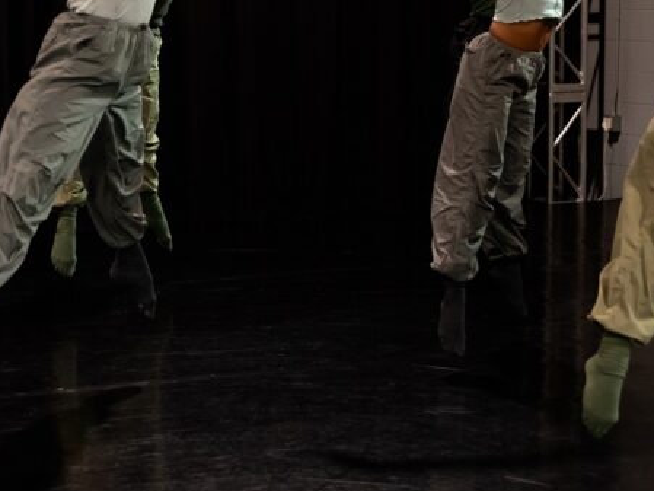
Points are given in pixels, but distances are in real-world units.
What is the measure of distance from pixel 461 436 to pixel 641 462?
0.41 m

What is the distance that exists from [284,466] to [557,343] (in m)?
1.45

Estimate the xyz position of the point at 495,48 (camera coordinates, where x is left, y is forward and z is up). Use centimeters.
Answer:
(-49, 424, 57)

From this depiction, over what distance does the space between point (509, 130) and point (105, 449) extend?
6.02 feet

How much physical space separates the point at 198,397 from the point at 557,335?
50.5 inches

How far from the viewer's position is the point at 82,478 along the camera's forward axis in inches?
120

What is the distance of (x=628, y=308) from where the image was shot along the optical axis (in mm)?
3276

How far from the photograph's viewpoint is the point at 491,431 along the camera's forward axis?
3.47 meters

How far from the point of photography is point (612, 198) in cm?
786

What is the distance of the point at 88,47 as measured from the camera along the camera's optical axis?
363cm

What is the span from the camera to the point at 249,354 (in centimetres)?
417

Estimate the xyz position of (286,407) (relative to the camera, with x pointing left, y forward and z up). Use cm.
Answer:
(10, 364, -40)

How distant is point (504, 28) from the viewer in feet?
13.9

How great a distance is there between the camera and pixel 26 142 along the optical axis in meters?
3.52

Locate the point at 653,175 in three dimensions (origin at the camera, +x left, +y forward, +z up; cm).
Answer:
(-73, 334, 16)

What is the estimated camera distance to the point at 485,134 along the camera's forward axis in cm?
419
